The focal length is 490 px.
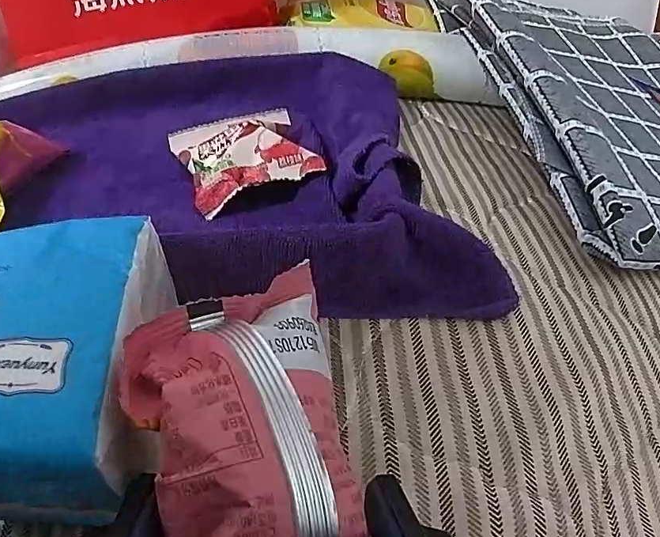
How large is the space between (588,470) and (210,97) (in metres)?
0.304

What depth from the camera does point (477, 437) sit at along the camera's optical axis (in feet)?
0.500

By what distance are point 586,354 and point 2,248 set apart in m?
0.220

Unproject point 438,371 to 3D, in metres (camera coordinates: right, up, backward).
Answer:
(0.040, -0.036, -0.173)

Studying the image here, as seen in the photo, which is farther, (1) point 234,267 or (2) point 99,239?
(1) point 234,267

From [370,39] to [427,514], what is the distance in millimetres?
314

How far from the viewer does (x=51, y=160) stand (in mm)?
258

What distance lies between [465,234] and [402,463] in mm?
94

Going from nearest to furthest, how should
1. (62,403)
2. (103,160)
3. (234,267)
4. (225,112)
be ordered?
1. (62,403)
2. (234,267)
3. (103,160)
4. (225,112)

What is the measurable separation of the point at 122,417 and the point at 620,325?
208 millimetres

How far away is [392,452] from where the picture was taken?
147mm

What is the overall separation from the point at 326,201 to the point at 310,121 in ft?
0.279

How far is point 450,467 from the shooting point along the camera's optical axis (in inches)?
5.66

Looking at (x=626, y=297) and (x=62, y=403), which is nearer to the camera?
(x=62, y=403)

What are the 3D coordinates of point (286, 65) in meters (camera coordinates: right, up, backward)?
(-0.026, 0.141, -0.314)

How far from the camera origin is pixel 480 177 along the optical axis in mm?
279

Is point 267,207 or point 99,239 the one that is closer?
point 99,239

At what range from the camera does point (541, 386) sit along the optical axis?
6.68 inches

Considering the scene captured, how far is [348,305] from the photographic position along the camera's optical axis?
18.5 centimetres

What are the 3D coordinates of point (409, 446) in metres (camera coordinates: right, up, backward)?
(0.027, -0.057, -0.149)

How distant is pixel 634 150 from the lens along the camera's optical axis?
10.27 inches

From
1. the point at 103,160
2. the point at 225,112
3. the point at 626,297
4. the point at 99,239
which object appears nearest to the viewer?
the point at 99,239

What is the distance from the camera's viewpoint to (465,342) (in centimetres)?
18.3
